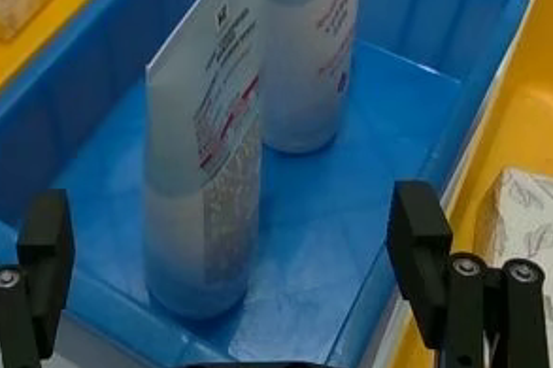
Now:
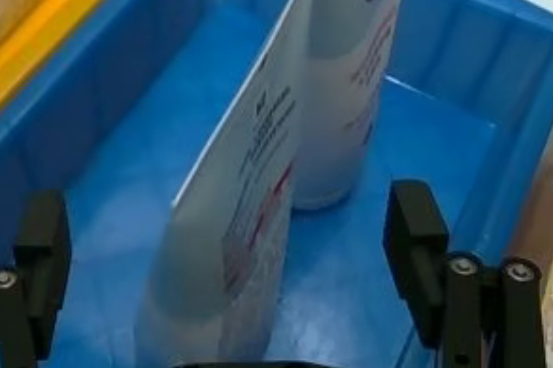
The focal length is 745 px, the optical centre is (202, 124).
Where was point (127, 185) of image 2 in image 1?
[139, 136]
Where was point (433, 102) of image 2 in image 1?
[408, 64]
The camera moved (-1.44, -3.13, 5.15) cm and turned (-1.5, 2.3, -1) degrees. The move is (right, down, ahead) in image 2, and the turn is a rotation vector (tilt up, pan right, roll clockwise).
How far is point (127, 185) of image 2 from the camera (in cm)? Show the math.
Same point in image 1: (139, 136)
Lens distortion: small
With the camera's turn undone = (139, 136) rotated by (1.5, -2.3, 1) degrees = (109, 115)
Parallax in y = 115 - 185 = -70 px
Pixels from centre = 115 - 124 = -9 px
Depth = (focal length * move down - pixels from centre * move ahead) / parallax = (745 * (-3.13) - (-9) * 5.15) / (-70) = (-2331.85 - (-46.35)) / (-70) = -2285.5 / (-70) = 32.6 cm
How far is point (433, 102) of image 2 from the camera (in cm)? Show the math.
Same point in image 1: (408, 64)
Lens distortion: small
With the camera's turn undone = (408, 64) rotated by (1.5, -2.3, 1) degrees = (378, 48)
Parallax in x = 378 - 433 = -55 px
Pixels from centre = 378 - 202 = 176 px
Depth = (focal length * move right - pixels from centre * move ahead) / parallax = (745 * (-1.44) - 176 * 5.15) / (-55) = (-1072.8 - 906.4) / (-55) = -1979.2 / (-55) = 36.0 cm
